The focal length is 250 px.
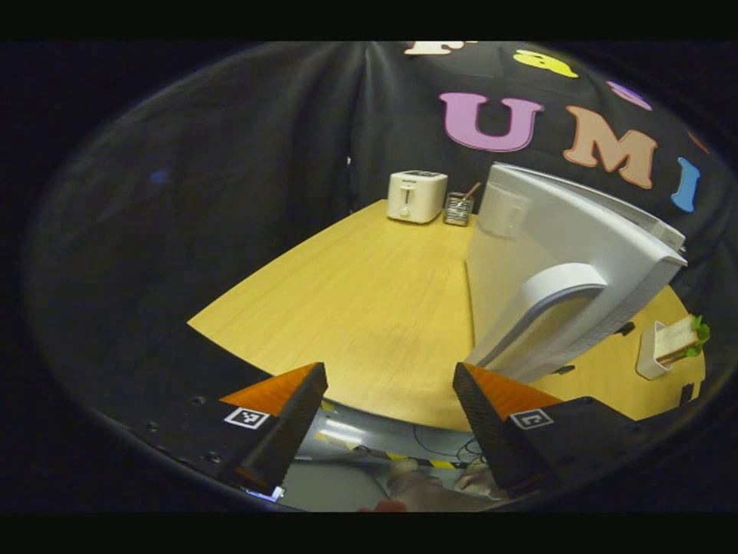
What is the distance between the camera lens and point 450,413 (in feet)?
0.66

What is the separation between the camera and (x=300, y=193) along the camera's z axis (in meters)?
0.69

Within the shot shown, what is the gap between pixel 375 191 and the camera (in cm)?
84.5

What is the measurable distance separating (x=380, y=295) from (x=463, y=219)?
0.43 metres

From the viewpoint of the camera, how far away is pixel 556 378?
8.62 inches

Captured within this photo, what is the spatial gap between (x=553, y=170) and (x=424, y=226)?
461 mm

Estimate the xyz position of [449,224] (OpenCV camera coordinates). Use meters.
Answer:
(0.227, -0.172, 0.657)

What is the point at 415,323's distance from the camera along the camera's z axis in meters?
0.32

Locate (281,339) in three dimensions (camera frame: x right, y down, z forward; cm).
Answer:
(-11.1, 8.8, 28.5)

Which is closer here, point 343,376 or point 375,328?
point 343,376

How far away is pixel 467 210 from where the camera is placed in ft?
2.10

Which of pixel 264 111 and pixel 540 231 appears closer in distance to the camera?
pixel 540 231

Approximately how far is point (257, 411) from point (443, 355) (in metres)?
0.23

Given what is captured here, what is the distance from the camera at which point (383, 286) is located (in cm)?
38.8

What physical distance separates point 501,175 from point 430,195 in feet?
1.03

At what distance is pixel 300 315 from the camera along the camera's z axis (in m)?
0.32

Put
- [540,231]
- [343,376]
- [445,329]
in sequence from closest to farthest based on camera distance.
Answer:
[540,231]
[343,376]
[445,329]

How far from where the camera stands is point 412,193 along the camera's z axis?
57.1 cm

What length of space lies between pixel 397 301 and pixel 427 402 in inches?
6.96

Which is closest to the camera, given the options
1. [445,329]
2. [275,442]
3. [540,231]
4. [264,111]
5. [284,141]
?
[275,442]

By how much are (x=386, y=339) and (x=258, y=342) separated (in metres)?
0.16

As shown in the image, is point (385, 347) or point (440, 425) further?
point (385, 347)

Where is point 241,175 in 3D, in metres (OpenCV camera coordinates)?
(-0.321, -0.279, 0.497)
